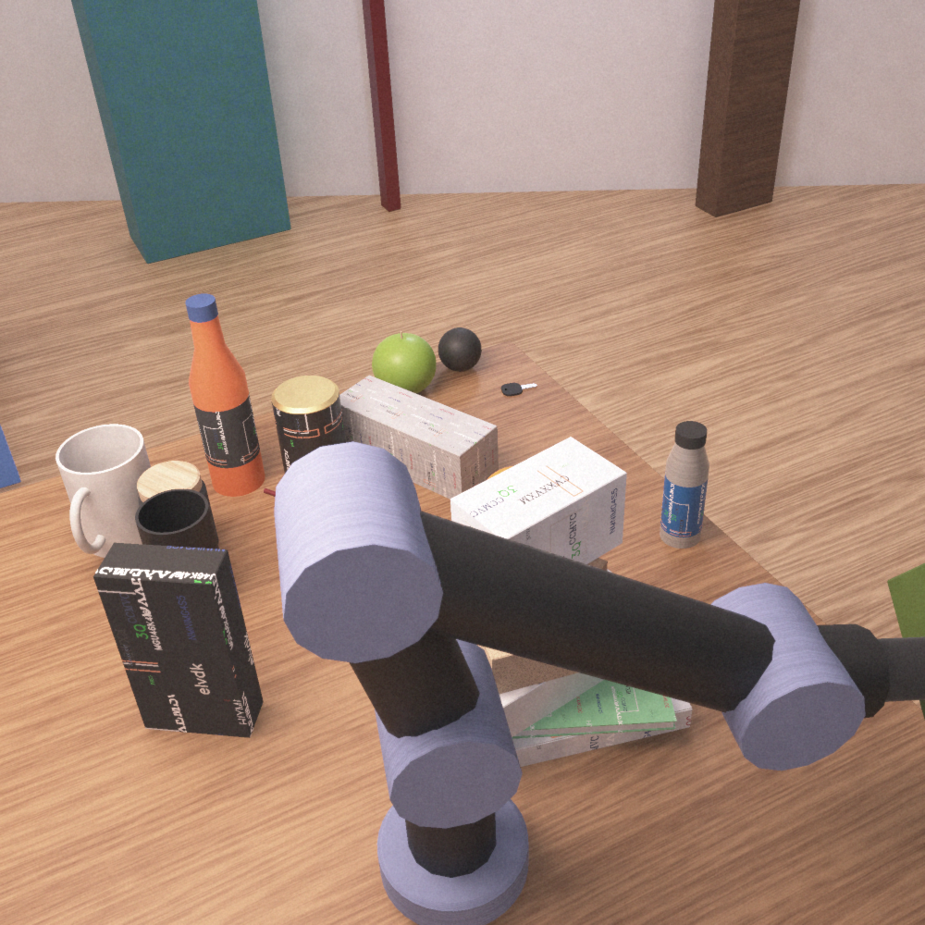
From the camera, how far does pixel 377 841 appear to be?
790 mm

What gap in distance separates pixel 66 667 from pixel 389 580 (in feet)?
1.828

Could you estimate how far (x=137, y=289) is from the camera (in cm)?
310.2

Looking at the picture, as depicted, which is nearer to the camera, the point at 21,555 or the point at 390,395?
the point at 21,555

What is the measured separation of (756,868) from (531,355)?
200.3 cm

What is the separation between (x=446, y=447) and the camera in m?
1.127

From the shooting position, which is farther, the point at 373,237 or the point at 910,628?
the point at 373,237

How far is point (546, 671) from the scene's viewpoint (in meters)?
0.838

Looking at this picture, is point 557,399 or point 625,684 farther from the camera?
point 557,399

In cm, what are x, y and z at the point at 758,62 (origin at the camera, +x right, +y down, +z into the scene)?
(86.8, -117.1, 308.4)

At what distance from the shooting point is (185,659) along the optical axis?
0.860 meters

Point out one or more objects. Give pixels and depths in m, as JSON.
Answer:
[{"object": "box", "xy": [551, 503], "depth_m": 0.785}, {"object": "bottle", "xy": [684, 487], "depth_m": 1.035}]

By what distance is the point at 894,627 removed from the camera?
1.903 meters

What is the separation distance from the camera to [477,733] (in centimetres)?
66.0

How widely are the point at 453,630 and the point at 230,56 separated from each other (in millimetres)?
2801

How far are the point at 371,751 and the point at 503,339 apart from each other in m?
1.982

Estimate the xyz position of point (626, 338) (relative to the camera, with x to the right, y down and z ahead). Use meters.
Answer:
(0.430, -0.326, 2.760)

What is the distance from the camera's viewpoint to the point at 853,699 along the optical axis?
0.684 metres
